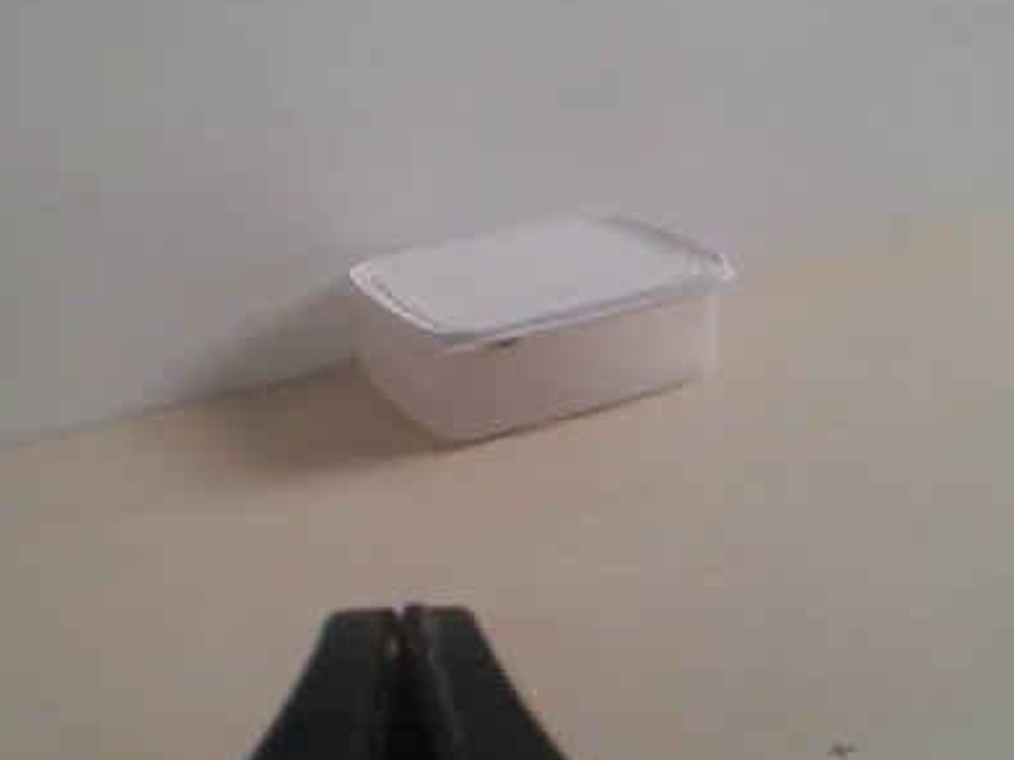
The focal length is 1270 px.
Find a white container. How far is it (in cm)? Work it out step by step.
Location: (543, 322)
Endpoints: (362, 363), (726, 281)
Apparent span = √((726 − 362)² + (363 − 281)²) = 373 px
Real span ≈ 19.6 cm
Depth = focal length × real span ÷ apparent span = 1270 × 19.6 ÷ 373 = 66.7 cm
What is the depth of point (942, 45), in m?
0.818
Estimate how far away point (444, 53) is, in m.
0.685
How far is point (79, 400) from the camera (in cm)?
68.0
